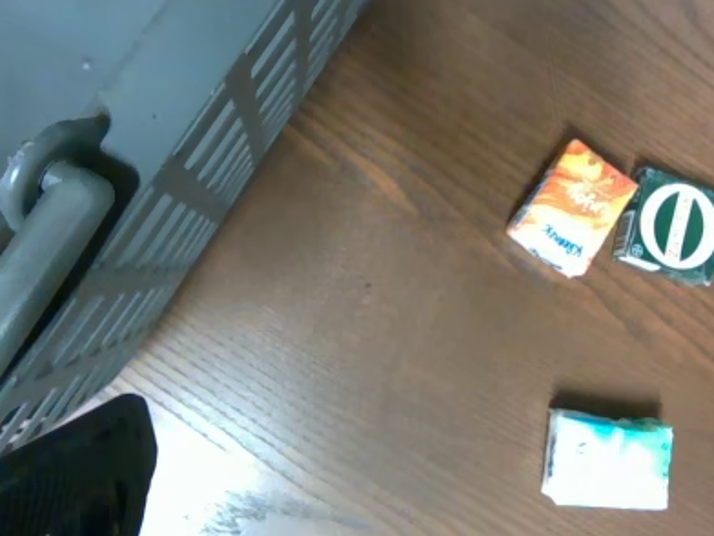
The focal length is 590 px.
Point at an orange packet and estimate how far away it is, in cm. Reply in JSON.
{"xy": [565, 219], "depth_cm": 36.9}
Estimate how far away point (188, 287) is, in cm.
35.6
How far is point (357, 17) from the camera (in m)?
0.39
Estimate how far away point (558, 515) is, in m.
0.38
